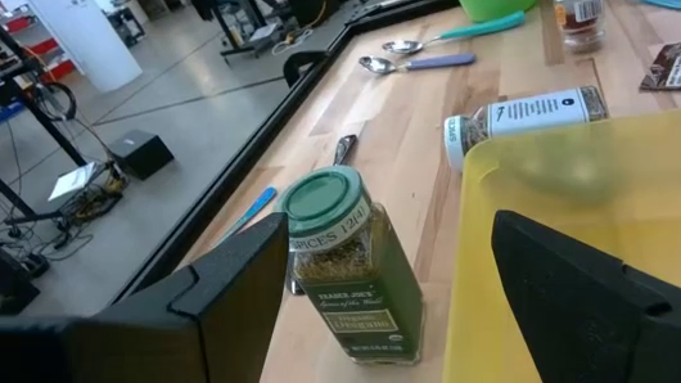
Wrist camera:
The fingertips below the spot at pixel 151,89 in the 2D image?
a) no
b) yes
b

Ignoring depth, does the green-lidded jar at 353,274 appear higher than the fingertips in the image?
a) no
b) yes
a

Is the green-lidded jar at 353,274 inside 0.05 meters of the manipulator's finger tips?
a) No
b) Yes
a

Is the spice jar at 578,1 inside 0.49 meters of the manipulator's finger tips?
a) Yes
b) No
a

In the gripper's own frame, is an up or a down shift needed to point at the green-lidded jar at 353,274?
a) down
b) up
a

